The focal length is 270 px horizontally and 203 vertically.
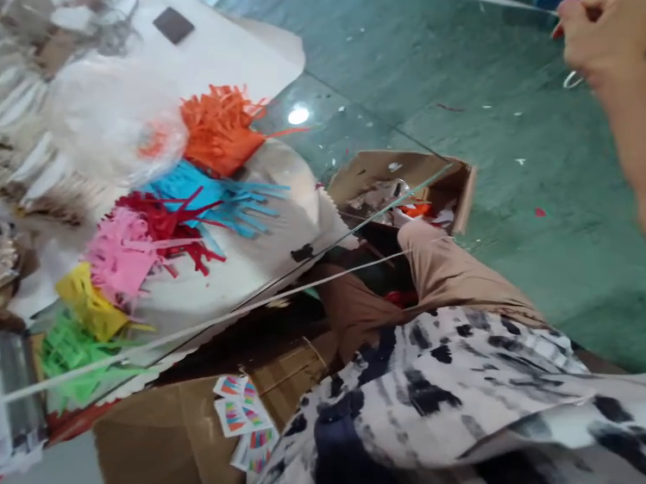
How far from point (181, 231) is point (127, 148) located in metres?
0.26

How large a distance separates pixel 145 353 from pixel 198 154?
20.64 inches

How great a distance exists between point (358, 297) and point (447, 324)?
232 millimetres

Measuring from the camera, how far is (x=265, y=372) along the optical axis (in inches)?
23.49

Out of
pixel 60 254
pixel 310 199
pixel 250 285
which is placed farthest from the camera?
pixel 60 254

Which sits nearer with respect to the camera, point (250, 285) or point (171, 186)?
point (250, 285)

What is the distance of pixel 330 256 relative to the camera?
2.983 feet

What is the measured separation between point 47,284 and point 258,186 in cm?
72.9

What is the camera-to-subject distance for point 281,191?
484 millimetres

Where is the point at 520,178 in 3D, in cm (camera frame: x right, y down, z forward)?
(80.6, -34.0, 106.7)

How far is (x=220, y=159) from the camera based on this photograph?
519mm

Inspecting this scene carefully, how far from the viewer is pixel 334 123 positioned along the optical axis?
1408 millimetres

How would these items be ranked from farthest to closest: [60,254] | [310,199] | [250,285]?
[60,254], [310,199], [250,285]

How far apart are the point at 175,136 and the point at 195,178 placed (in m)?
0.11

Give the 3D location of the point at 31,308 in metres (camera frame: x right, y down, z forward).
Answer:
(-0.764, 0.230, 0.744)

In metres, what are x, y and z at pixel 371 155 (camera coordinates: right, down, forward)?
(0.179, -0.417, 0.973)

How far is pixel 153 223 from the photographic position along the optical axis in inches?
20.56

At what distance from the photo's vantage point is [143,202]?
56.2 centimetres

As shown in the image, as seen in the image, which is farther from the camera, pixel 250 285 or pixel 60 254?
pixel 60 254

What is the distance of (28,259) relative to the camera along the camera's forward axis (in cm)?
78.4

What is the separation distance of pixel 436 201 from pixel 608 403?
1.15 metres

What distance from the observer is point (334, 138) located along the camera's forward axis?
138.3 cm
